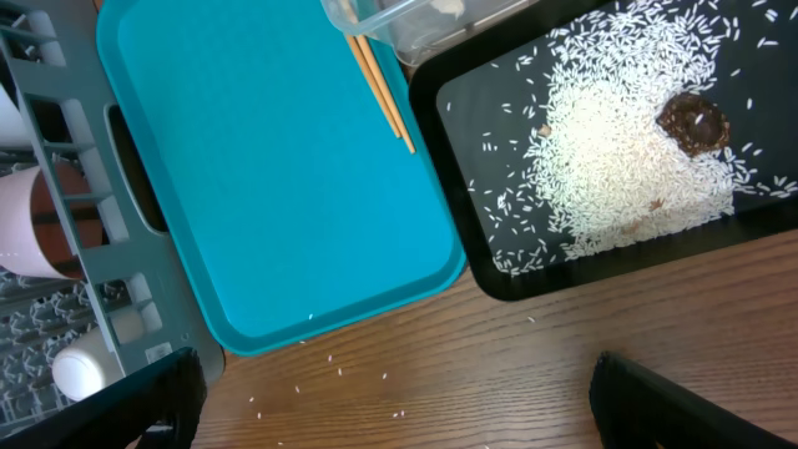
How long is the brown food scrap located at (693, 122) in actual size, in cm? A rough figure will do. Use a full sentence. The longest measurement of the brown food scrap located at (693, 122) is around 4 cm.
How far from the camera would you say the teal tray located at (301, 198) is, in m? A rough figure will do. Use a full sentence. The teal tray located at (301, 198) lies at roughly 0.39 m from the camera.
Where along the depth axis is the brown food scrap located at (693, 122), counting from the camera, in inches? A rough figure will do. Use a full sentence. The brown food scrap located at (693, 122) is at a depth of 10 in.
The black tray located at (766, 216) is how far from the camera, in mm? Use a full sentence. In camera coordinates, the black tray located at (766, 216) has a depth of 257 mm.
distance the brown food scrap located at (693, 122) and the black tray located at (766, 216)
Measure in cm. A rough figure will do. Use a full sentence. In the real scene, the brown food scrap located at (693, 122) and the black tray located at (766, 216) are separated by 8 cm, point to point.
